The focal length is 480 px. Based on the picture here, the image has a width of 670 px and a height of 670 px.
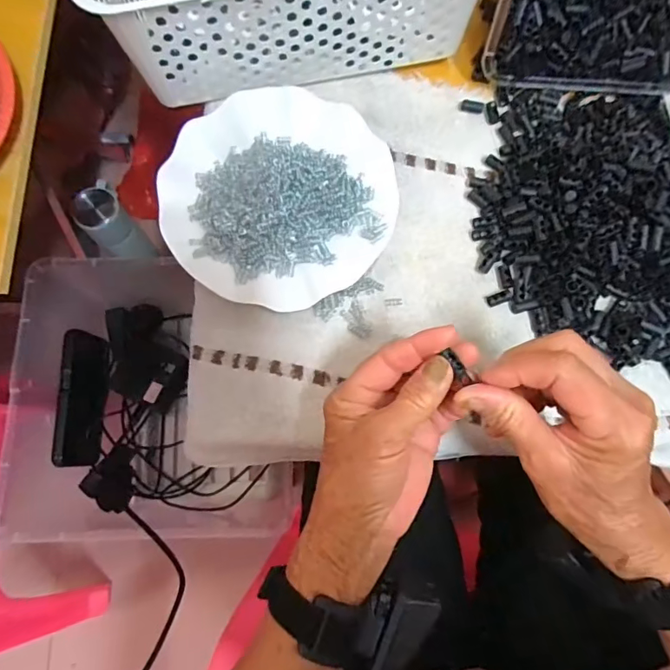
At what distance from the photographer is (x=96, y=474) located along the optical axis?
23.33 inches

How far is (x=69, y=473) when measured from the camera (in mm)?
569

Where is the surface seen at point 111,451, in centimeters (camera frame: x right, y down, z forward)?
(-28.0, 14.6, 60.6)

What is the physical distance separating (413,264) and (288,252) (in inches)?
3.99

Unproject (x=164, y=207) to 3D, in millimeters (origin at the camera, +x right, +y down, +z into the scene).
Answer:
(-133, -99, 377)

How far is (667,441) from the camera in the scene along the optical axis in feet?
1.191

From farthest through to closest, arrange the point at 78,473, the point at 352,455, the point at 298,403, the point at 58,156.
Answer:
the point at 58,156
the point at 78,473
the point at 298,403
the point at 352,455

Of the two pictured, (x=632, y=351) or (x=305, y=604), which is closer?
(x=305, y=604)

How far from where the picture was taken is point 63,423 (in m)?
0.571

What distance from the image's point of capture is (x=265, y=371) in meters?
0.370

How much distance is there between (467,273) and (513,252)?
0.127 ft

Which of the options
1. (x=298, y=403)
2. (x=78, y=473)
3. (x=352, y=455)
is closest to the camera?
(x=352, y=455)

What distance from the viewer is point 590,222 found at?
14.22 inches

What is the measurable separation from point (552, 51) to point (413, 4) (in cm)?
12.8

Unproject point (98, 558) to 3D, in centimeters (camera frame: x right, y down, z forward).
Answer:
(-40.4, 38.2, 82.7)

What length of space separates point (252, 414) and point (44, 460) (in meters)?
0.327

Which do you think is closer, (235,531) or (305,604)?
(305,604)

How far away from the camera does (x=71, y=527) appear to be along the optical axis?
0.560 meters

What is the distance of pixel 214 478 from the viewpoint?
627mm

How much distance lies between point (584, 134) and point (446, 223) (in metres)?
0.136

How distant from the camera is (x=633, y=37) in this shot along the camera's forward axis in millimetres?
421

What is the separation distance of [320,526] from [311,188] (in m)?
0.250

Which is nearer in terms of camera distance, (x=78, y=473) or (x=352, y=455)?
(x=352, y=455)
